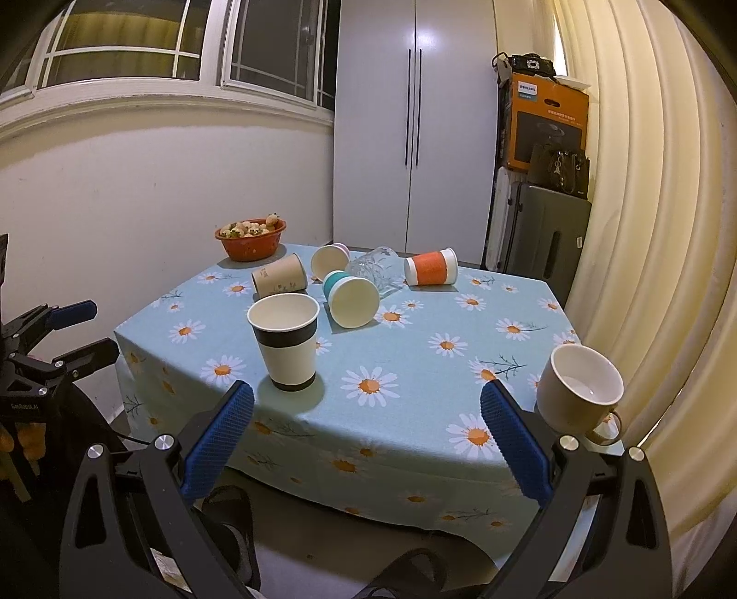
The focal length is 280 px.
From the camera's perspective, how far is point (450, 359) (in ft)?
1.166

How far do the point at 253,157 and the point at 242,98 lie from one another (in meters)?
0.277

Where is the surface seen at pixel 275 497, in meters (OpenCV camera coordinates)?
(-0.209, 0.446, 0.528)

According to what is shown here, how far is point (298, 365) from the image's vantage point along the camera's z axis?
0.284 meters

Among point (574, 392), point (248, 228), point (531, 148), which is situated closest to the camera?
point (574, 392)

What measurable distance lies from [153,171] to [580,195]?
1650 mm

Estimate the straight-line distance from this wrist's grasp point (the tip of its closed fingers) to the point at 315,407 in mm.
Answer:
178

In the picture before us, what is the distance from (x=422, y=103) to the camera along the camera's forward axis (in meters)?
1.334

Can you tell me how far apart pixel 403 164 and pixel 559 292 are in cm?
114.4

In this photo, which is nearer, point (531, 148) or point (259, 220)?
point (259, 220)

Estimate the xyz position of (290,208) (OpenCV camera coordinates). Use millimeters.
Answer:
(-391, -515, 1400)

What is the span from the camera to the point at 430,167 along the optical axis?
1.517 metres

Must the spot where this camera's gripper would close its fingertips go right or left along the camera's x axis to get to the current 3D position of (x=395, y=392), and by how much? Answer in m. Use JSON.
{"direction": "right", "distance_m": 0.033}

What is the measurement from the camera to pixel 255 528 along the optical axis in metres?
0.445

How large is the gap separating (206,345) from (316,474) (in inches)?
9.36

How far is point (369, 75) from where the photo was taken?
1.321m

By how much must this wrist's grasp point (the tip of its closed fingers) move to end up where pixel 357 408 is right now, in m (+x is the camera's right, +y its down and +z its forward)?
(-0.009, 0.070, 0.156)

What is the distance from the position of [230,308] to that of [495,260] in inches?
57.17

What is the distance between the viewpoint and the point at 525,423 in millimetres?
75

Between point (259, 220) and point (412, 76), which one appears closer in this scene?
point (259, 220)

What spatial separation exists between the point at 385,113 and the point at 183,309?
1.599 metres

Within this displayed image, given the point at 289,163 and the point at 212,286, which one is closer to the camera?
the point at 212,286

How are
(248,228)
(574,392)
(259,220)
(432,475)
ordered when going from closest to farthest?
1. (574,392)
2. (432,475)
3. (248,228)
4. (259,220)

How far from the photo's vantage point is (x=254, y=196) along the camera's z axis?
1.086 m

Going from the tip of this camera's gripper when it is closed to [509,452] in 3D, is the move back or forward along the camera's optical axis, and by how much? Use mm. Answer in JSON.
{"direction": "back", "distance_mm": 50}

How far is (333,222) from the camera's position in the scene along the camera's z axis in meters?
1.928

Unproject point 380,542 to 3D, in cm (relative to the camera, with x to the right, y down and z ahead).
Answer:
(3.3, 50.1, 44.7)
